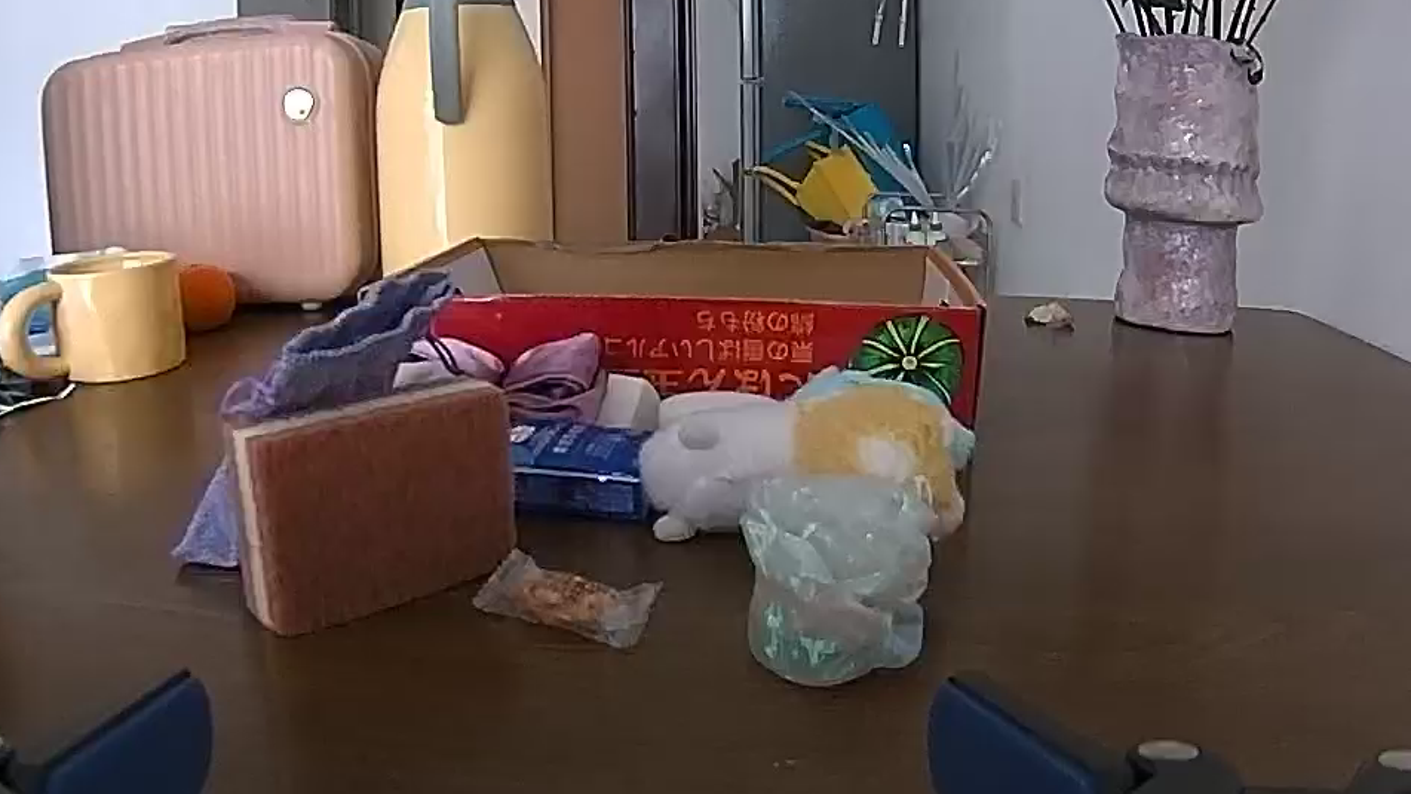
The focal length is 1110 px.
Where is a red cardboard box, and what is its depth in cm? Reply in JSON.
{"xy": [721, 322], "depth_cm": 55.6}
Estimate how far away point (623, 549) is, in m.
0.432
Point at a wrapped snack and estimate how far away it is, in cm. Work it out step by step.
Location: (568, 600)
Endpoints: (488, 579), (649, 620)
Size in the image = √((649 - 488)² + (620 - 579)²) = 166 px
Actual size ≈ 5.9 cm
Depth = focal length · actual size / size in the image = 1110 · 5.9 / 166 = 39.5 cm
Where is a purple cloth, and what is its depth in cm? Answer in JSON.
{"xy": [336, 359], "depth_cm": 36.8}
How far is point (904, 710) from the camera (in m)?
0.308
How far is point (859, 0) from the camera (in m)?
3.140
